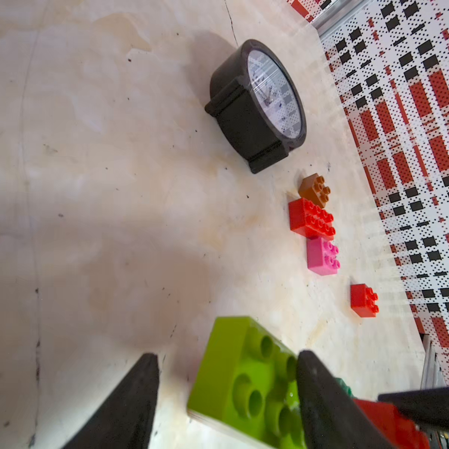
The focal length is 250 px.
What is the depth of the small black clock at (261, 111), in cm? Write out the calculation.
Physical size ≈ 9.6 cm
Edges: (224, 61), (290, 150)
Size in pixels = √((290 - 224)² + (150 - 61)²) = 111 px
Depth = focal length × physical size / size in pixels = 250 × 9.6 / 111 = 21.6 cm
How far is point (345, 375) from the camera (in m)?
0.28
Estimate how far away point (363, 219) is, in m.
0.47
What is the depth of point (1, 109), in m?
0.12
